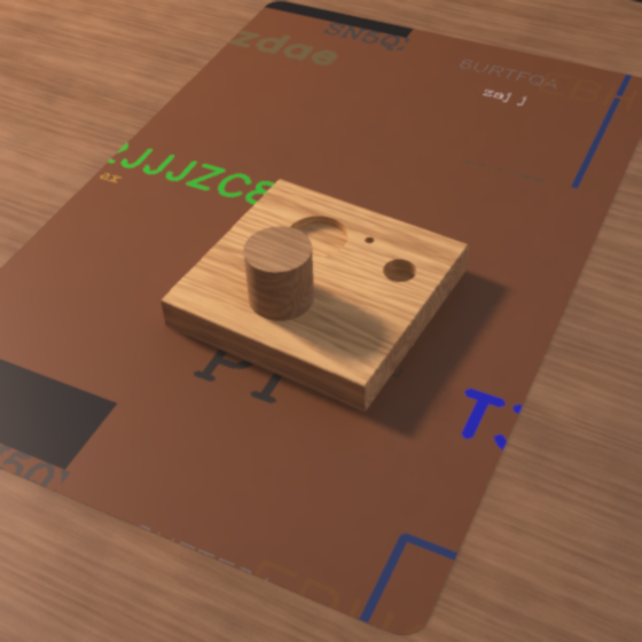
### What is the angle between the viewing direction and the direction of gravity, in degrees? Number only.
44

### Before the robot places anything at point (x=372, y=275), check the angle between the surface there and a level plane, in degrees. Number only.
0

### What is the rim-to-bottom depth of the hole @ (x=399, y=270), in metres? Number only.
0.011

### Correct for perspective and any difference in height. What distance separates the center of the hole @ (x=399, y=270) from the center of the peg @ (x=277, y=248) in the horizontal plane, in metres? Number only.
0.060

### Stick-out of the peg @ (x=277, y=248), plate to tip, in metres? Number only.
0.031

